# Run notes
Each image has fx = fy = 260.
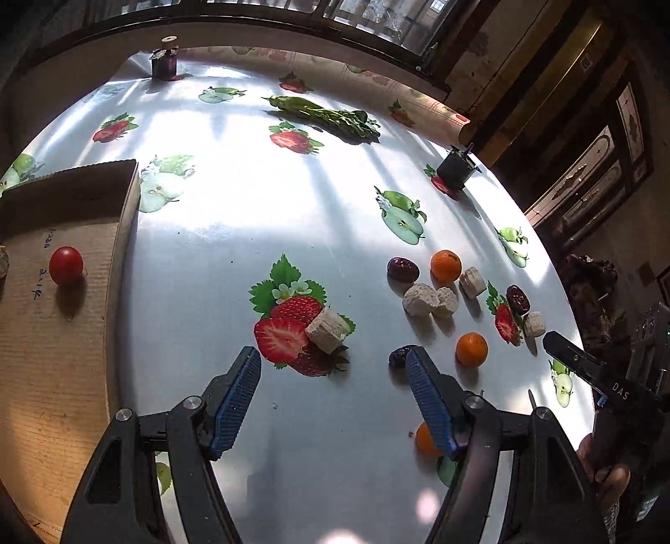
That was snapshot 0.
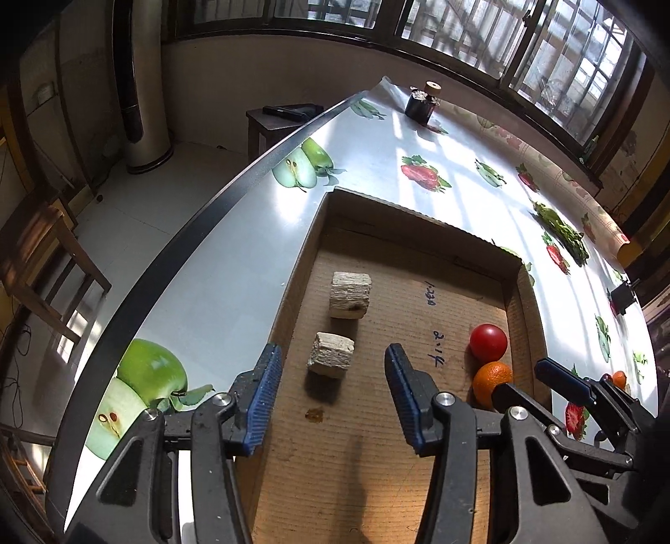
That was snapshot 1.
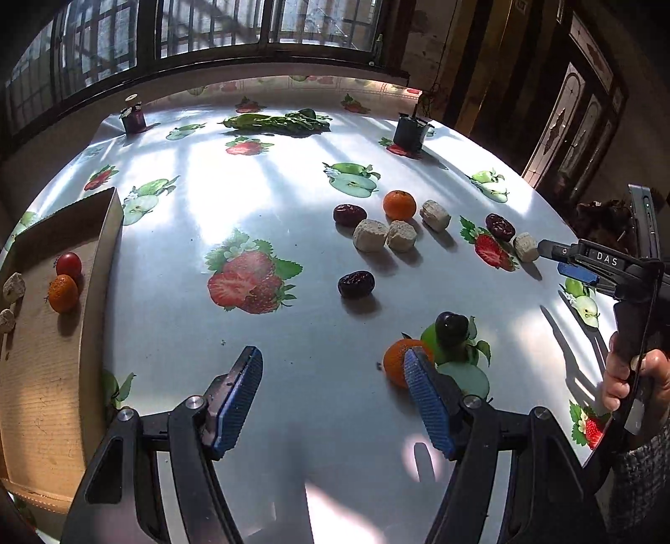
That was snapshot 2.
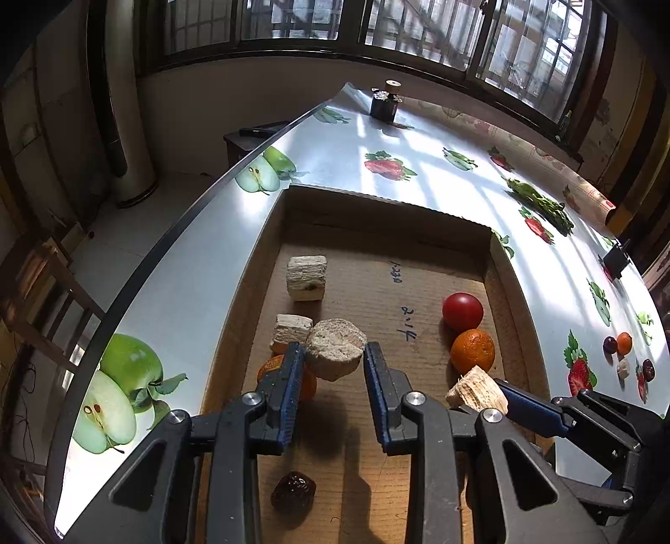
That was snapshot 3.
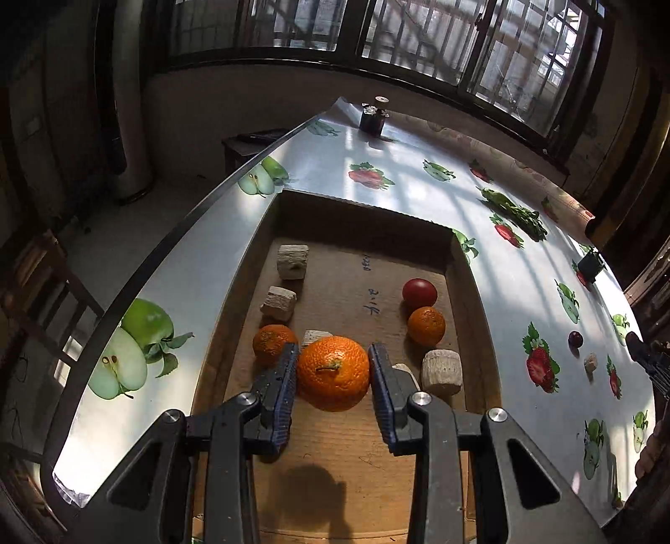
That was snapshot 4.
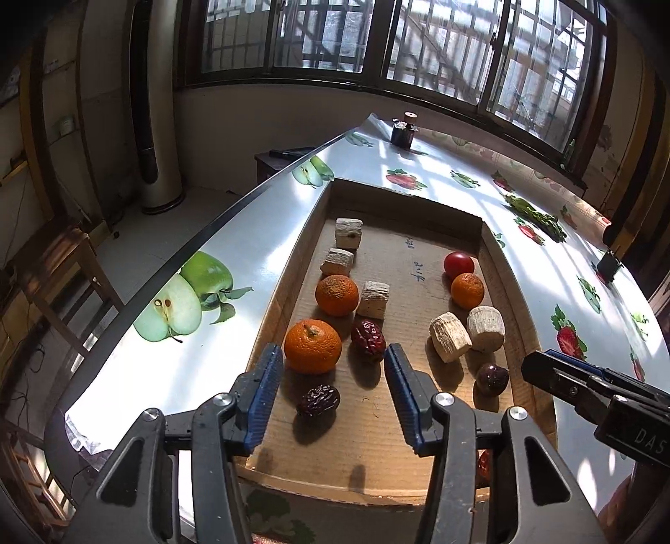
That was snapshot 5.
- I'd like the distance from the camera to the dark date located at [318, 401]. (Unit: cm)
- 13.5 cm.
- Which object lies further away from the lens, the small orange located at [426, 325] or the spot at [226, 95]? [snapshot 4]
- The spot at [226, 95].
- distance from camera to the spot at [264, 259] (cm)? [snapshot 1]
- 18.2 cm.
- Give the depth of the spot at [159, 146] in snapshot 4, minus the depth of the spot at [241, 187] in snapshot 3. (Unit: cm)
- 110.4 cm.
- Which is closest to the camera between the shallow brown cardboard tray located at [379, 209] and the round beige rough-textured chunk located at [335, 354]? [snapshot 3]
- The round beige rough-textured chunk.
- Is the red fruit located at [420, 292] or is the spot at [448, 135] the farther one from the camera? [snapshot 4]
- The spot at [448, 135].
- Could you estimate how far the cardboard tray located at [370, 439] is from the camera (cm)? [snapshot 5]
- 13.4 cm.
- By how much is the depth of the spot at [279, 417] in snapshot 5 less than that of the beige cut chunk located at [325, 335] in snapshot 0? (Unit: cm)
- 2.3 cm.
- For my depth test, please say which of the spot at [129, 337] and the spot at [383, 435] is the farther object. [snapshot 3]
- The spot at [129, 337].
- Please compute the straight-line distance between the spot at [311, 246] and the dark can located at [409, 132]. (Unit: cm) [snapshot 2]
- 32.8 cm.
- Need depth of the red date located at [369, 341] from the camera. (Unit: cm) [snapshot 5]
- 16.7 cm.
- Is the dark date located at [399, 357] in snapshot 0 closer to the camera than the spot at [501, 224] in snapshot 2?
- Yes.
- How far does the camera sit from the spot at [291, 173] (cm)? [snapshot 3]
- 27.8 cm.
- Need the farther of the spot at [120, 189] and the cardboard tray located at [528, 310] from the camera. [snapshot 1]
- The spot at [120, 189].
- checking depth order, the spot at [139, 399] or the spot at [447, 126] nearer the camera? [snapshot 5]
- The spot at [139, 399].
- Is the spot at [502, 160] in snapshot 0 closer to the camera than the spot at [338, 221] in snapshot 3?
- No.
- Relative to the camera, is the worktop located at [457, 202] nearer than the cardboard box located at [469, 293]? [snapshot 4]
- No.
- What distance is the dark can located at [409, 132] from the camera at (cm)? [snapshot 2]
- 38.7 cm.
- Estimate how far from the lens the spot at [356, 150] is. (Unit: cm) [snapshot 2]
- 36.8 cm.
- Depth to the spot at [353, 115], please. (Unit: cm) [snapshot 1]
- 35.0 cm.
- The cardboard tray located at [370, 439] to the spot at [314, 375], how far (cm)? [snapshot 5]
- 5.5 cm.
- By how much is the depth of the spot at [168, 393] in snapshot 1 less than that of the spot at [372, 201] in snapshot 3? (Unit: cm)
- 8.8 cm.
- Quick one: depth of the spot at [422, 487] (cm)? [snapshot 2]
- 11.1 cm.
